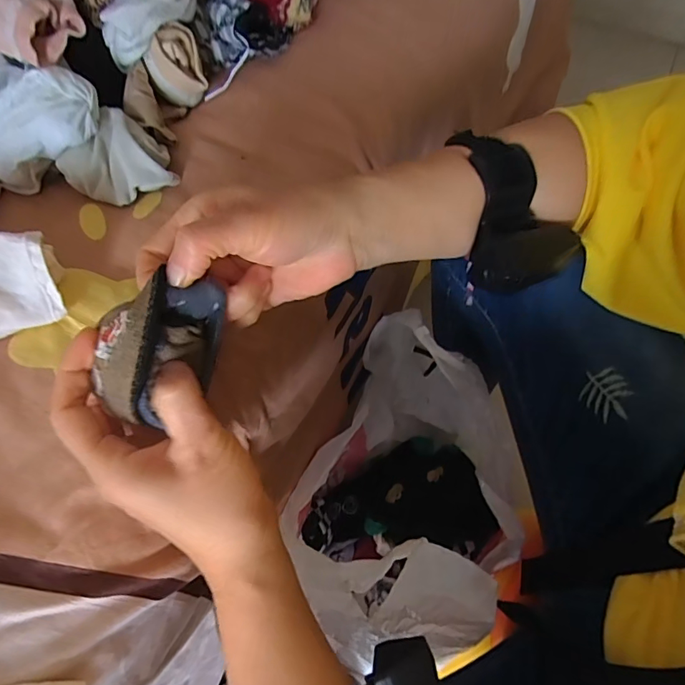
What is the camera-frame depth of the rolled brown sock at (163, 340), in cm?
23.3
